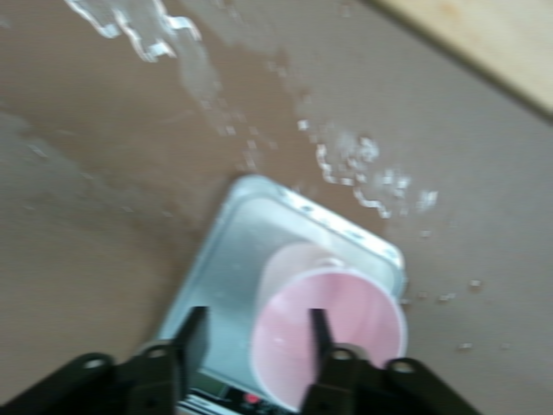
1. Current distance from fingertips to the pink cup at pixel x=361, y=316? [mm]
92 mm
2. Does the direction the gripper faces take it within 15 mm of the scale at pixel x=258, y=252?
nope
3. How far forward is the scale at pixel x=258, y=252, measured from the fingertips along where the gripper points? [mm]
70 mm
